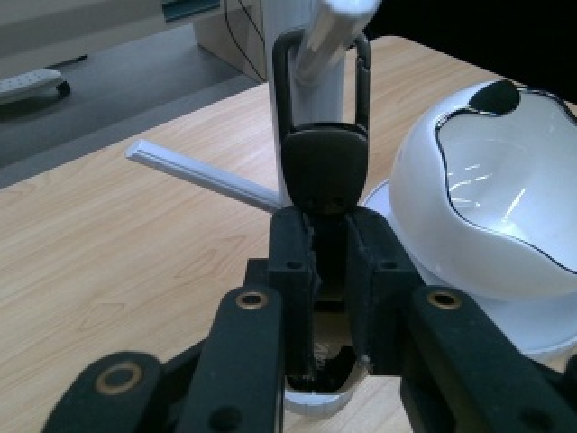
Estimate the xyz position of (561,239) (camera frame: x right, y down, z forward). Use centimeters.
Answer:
(17.2, 1.4, 24.6)

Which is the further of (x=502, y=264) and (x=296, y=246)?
(x=502, y=264)

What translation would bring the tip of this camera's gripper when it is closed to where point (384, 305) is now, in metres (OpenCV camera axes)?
(0.011, 0.011, -0.034)

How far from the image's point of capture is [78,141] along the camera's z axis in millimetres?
1419

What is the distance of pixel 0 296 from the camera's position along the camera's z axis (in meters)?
0.273

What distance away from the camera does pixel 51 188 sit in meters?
0.351

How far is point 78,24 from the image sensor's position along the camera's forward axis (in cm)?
114.6

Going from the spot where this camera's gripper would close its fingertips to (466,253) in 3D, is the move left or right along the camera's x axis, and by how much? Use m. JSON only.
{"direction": "right", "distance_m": 0.082}

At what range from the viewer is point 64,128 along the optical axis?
1475 mm

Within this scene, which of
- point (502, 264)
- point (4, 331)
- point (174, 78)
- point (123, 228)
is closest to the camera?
point (502, 264)

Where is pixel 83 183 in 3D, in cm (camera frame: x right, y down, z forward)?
(-18.7, -3.1, 35.5)

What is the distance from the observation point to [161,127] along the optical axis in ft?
1.358

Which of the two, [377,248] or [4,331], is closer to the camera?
[377,248]

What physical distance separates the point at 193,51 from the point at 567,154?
1914 mm

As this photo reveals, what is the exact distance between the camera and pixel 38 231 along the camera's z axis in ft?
1.036

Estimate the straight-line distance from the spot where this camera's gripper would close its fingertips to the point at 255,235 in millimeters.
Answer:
195

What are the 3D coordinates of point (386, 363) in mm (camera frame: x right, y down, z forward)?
(21, 31, 83)

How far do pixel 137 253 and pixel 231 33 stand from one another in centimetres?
156.2

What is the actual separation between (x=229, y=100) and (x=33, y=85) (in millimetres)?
1490

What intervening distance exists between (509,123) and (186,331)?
0.250m

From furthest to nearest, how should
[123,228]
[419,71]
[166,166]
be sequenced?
[419,71] > [123,228] > [166,166]

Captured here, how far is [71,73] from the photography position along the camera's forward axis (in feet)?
5.839

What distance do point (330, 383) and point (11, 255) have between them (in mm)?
297

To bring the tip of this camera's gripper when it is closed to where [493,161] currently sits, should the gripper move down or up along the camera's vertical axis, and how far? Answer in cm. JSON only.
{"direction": "up", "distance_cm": 4.6}

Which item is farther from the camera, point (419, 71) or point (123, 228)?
point (419, 71)

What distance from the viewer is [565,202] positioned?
0.250 m
